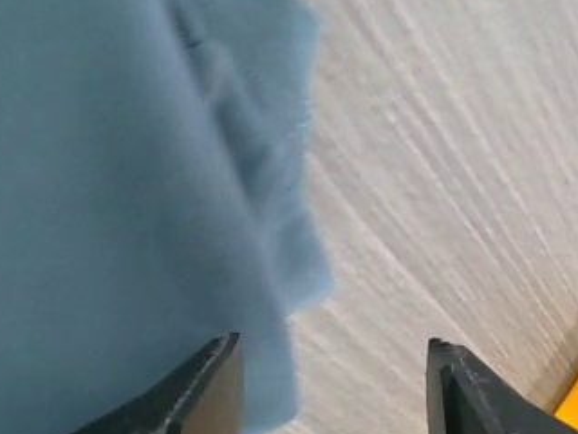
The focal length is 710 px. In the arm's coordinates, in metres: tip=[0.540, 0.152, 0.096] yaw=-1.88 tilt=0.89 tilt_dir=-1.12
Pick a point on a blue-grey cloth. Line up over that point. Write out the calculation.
Blue-grey cloth: at (42, 91)
Where the gripper would land: (214, 295)
Error right in the picture ≈ -0.037 m
Error up in the picture ≈ 0.053 m
Picture right, in the arm's axes = (cos(yaw), sin(yaw)) = (cos(-1.88), sin(-1.88)) = (-0.304, -0.953)
Picture up, in the arm's axes = (-sin(yaw), cos(yaw)) = (0.953, -0.304)
Move = error right × picture right + error up × picture up = -0.037 × (-0.304, -0.953) + 0.053 × (0.953, -0.304) = (0.062, 0.019) m
New position = tip + move = (0.540, 0.152) + (0.062, 0.019) = (0.602, 0.171) m
Length of the move = √(0.062² + 0.019²) = 0.065 m
Already lined up (within 0.02 m)? 0.065 ≥ 0.02, so no
